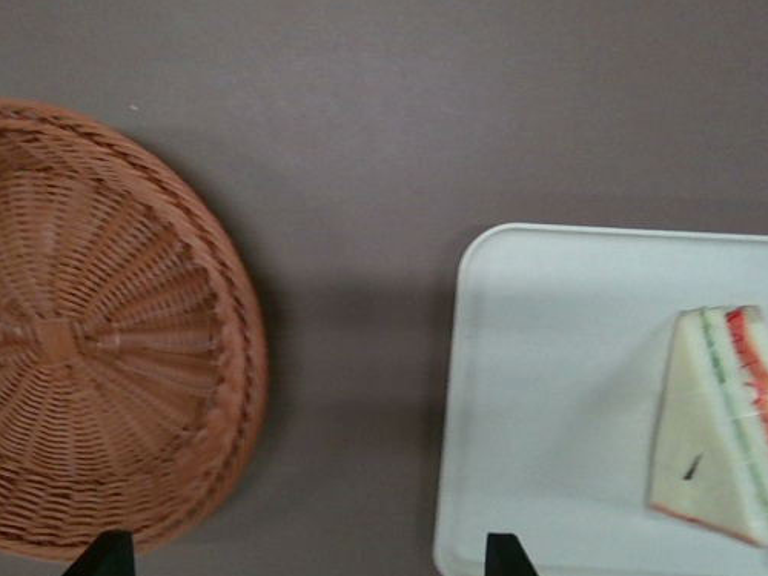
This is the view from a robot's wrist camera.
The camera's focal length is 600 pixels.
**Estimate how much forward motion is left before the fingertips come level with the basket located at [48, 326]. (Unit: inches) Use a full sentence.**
The forward distance from the fingertips along the tool axis to the basket located at [48, 326] is 9.7 in.

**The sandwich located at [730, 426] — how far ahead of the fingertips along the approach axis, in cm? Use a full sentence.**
For the fingertips to be even with the sandwich located at [730, 426], the arm must advance 16.9 cm.

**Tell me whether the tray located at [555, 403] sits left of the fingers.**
No.

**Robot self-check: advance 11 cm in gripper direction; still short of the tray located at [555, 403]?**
Yes.

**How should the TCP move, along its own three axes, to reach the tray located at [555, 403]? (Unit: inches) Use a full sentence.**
Using the gripper's own axes, the move from the fingertips to the tray located at [555, 403] is 5.8 in to the right, 1.0 in down and 9.5 in forward.

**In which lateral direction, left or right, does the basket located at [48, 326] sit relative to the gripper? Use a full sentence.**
The basket located at [48, 326] is positioned to the gripper's left.

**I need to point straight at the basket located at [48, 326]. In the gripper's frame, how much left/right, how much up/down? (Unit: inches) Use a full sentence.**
Aligning the claw with the basket located at [48, 326] in the end effector's frame takes 7.8 in to the left and 1.1 in up.

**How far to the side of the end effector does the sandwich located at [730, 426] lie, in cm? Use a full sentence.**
Seen from the wrist camera, the sandwich located at [730, 426] is offset from the fingertips by 22.3 cm to the right.

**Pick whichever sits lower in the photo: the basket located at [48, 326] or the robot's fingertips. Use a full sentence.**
The robot's fingertips are lower in the photo.

